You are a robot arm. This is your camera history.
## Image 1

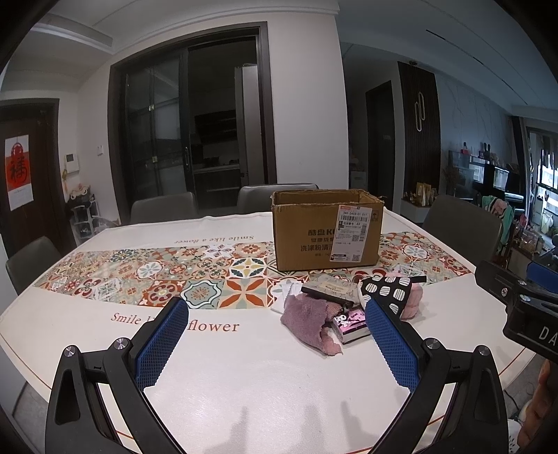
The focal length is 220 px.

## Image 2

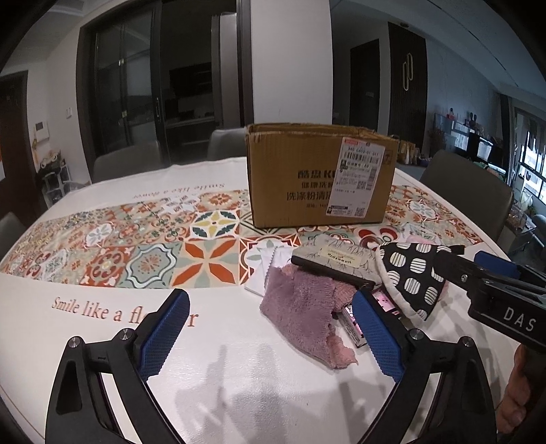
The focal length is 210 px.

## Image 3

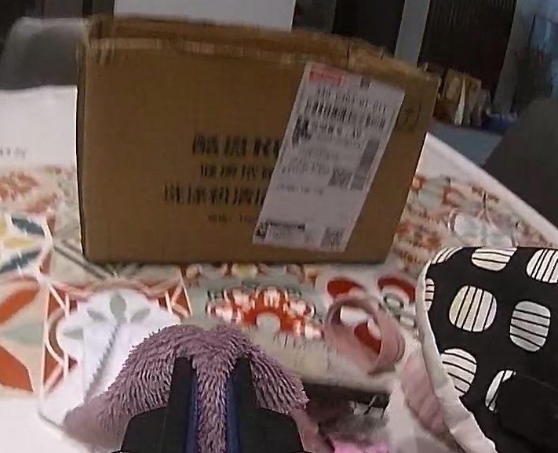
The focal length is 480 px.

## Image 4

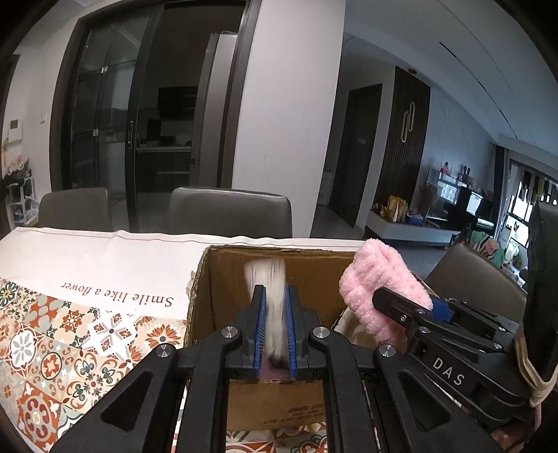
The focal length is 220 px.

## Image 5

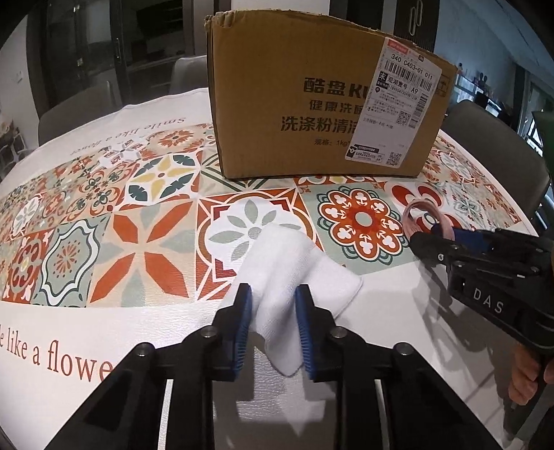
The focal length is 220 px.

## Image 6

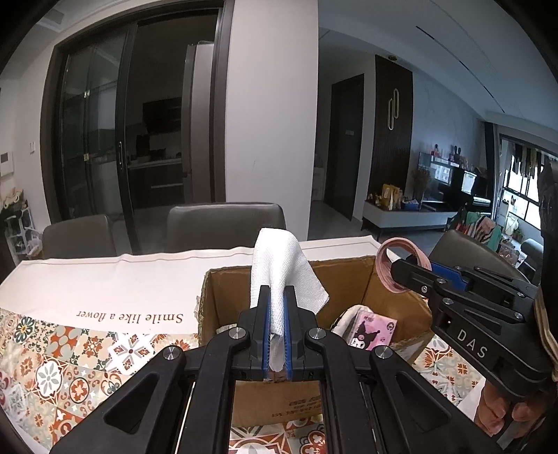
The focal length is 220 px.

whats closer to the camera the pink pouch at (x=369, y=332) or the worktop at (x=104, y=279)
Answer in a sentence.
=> From the camera's viewpoint, the closer of the pink pouch at (x=369, y=332) and the worktop at (x=104, y=279) is the pink pouch.
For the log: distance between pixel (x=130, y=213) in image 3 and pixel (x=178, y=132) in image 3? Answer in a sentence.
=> The direct distance between pixel (x=130, y=213) in image 3 and pixel (x=178, y=132) in image 3 works out to 61 millimeters.
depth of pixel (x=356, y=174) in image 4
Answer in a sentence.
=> The depth of pixel (x=356, y=174) in image 4 is 2825 millimeters.
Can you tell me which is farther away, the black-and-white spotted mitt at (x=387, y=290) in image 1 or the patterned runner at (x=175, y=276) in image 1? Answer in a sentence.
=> Between the patterned runner at (x=175, y=276) in image 1 and the black-and-white spotted mitt at (x=387, y=290) in image 1, the one that lies farther from the camera is the patterned runner.
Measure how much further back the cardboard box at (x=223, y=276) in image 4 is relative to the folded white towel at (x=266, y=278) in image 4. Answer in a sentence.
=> Relative to the folded white towel at (x=266, y=278) in image 4, the cardboard box at (x=223, y=276) in image 4 is further back by 95 millimeters.
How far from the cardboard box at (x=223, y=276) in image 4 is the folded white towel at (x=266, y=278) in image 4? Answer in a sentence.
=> The vector from the folded white towel at (x=266, y=278) in image 4 to the cardboard box at (x=223, y=276) in image 4 has a length of 109 millimeters.
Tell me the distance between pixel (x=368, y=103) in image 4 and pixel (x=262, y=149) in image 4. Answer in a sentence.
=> Pixel (x=368, y=103) in image 4 and pixel (x=262, y=149) in image 4 are 2218 millimeters apart.
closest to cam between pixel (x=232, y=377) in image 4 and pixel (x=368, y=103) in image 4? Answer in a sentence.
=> Looking at pixel (x=232, y=377) in image 4 and pixel (x=368, y=103) in image 4, the camera sits closer to pixel (x=232, y=377) in image 4.
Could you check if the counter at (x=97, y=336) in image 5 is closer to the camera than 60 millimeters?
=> nope
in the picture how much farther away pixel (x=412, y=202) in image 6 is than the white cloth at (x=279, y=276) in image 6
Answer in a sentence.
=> Compared with the white cloth at (x=279, y=276) in image 6, pixel (x=412, y=202) in image 6 is farther from the lens by 2143 millimeters.
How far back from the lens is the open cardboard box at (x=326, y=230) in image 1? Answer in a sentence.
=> The z-distance from the camera to the open cardboard box at (x=326, y=230) in image 1 is 425 millimeters.
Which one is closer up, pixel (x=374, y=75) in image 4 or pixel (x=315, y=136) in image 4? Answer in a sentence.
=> Depth-wise, of pixel (x=374, y=75) in image 4 and pixel (x=315, y=136) in image 4, the nearer is pixel (x=315, y=136) in image 4.
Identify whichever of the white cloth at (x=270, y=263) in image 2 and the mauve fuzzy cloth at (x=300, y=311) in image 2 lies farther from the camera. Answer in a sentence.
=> Between the white cloth at (x=270, y=263) in image 2 and the mauve fuzzy cloth at (x=300, y=311) in image 2, the more distant from the lens is the white cloth.
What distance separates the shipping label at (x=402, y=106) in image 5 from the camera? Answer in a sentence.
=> The shipping label at (x=402, y=106) in image 5 has a depth from the camera of 157 millimeters.
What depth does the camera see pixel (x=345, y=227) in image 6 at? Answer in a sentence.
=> Along the camera's viewing axis, pixel (x=345, y=227) in image 6 is 2676 millimeters out.
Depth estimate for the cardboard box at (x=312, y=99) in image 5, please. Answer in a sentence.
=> The cardboard box at (x=312, y=99) in image 5 sits 150 millimeters from the camera.
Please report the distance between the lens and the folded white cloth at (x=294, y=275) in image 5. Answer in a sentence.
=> The folded white cloth at (x=294, y=275) in image 5 sits 128 millimeters from the camera.
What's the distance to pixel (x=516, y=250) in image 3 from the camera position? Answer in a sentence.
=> Measured from the camera, pixel (x=516, y=250) in image 3 is 165 millimeters away.
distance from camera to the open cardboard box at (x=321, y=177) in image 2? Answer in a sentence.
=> The picture puts the open cardboard box at (x=321, y=177) in image 2 at a depth of 288 millimeters.
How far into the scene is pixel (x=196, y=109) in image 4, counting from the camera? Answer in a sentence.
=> The range from the camera to pixel (x=196, y=109) in image 4 is 1259 millimeters.
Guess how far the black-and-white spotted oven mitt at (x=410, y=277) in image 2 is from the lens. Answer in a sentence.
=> Relative to the camera, the black-and-white spotted oven mitt at (x=410, y=277) in image 2 sits at a depth of 168 millimeters.
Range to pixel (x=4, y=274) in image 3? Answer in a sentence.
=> Pixel (x=4, y=274) in image 3 has a depth from the camera of 282 millimeters.
